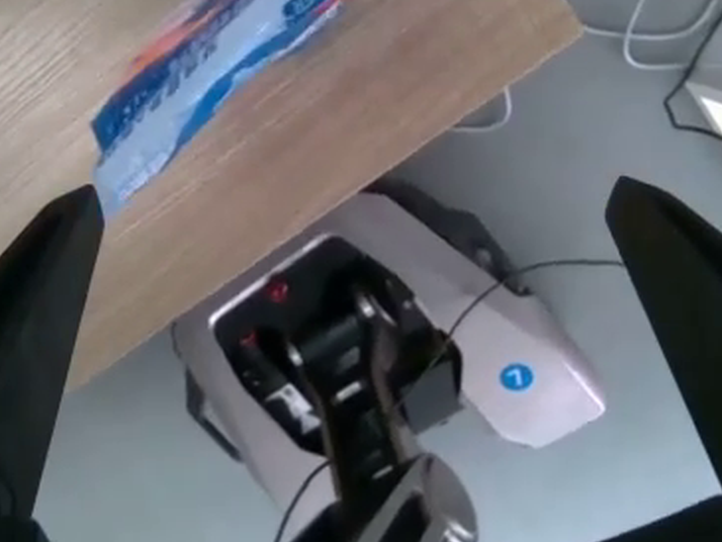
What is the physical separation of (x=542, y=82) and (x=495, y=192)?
7.93 inches

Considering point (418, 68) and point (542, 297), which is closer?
point (418, 68)

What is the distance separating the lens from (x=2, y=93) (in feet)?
1.232

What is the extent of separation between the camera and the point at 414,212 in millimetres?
1172

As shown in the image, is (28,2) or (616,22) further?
(616,22)

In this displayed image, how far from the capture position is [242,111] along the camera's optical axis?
377mm

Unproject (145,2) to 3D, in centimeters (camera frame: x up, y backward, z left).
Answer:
(15.4, -35.3, 12.3)

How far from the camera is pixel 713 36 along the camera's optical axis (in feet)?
3.477

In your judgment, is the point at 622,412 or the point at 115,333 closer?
the point at 115,333

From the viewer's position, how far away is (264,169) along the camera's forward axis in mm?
390

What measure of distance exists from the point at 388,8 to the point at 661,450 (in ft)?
4.023

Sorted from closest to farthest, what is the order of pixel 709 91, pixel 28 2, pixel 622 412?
pixel 28 2, pixel 709 91, pixel 622 412

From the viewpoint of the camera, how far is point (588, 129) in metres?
1.122

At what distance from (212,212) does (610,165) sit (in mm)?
916

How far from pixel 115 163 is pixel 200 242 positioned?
0.191 meters

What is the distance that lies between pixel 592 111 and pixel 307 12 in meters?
1.018

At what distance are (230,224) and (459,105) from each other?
6.16 inches

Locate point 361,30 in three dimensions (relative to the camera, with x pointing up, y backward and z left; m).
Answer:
(0.136, -0.359, 0.000)

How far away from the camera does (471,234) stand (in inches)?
46.64

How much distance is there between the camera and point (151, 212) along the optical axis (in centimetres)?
40.2

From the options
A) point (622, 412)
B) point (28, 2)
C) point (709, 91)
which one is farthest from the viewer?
point (622, 412)

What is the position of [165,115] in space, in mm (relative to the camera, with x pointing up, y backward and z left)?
(52, -210, 66)

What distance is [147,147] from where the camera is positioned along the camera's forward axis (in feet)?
0.700
